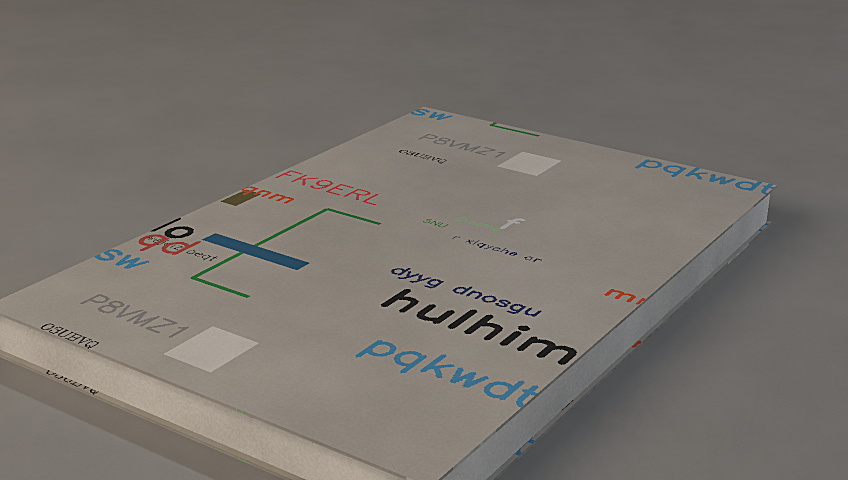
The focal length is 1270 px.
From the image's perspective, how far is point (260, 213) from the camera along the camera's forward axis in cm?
44.8

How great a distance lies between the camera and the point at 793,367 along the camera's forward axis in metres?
0.385

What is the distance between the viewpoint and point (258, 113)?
59.9cm

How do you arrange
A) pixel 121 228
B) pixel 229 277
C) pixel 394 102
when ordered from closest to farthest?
pixel 229 277 → pixel 121 228 → pixel 394 102

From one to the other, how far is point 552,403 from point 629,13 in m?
0.479

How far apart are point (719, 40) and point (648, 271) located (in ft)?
1.173

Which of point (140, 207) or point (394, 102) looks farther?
point (394, 102)

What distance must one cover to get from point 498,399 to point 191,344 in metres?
0.090

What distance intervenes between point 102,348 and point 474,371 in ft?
0.345

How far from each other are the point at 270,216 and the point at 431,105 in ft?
0.611

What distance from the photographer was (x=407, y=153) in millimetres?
506

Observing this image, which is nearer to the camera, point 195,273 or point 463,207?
point 195,273

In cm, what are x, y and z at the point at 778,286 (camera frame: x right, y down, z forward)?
(12.2, 1.6, 43.6)

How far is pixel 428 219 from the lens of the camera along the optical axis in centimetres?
44.5

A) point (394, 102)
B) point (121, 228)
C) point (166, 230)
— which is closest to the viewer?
point (166, 230)

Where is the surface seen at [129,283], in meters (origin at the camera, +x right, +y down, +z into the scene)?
(-0.092, 0.014, 0.396)

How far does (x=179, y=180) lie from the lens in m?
0.520

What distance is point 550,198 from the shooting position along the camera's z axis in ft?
1.524

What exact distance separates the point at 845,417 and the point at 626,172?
0.156 metres

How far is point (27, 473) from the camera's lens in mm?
330

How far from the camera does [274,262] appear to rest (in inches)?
16.19

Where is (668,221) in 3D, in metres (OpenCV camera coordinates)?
(0.086, -0.007, 0.446)
